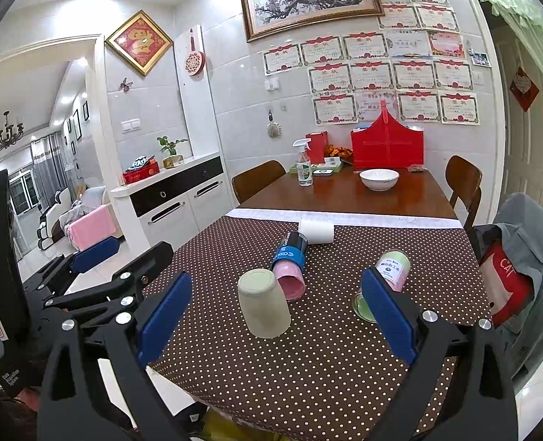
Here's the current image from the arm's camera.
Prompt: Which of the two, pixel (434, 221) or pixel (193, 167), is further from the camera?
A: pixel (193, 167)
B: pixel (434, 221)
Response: A

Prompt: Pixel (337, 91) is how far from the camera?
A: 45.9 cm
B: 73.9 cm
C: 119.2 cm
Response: C

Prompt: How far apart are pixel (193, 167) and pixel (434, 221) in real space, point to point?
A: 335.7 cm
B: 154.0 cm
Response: B

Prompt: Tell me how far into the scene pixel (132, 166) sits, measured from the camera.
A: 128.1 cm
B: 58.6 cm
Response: A

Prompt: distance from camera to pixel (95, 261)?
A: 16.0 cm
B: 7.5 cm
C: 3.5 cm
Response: A

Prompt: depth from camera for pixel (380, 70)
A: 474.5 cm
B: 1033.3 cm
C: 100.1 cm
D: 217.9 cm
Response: C

